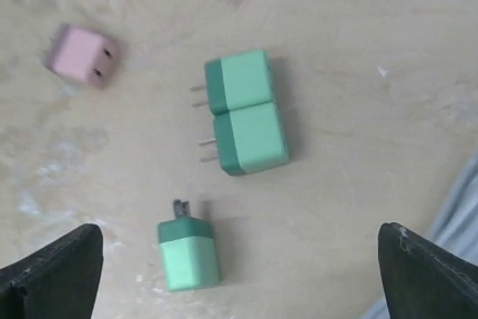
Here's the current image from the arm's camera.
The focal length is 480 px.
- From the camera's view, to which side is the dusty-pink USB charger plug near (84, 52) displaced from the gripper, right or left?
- Left
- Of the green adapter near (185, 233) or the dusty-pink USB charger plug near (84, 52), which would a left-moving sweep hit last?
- The dusty-pink USB charger plug
